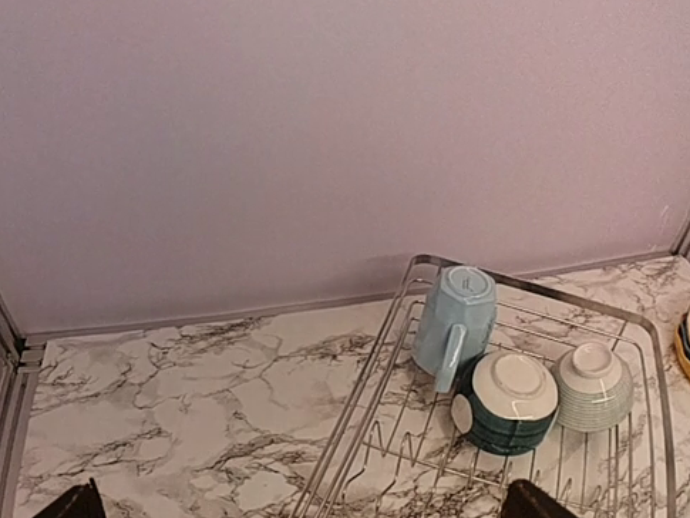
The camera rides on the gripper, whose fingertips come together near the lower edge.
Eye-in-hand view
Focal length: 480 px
**Question:** Does the mug at (460,310) sit on the left-hand side of the gripper in this picture?
**Answer:** no

**Question:** Which way is the rack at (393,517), left or right of the gripper jaws?
**Answer:** right

**Question:** What forward advance puts the fingertips level with the rack?
**Answer:** 21.0 centimeters

**Question:** Work out whether, in its camera frame, the gripper shifts up or down to point straight at the rack.
**Answer:** down

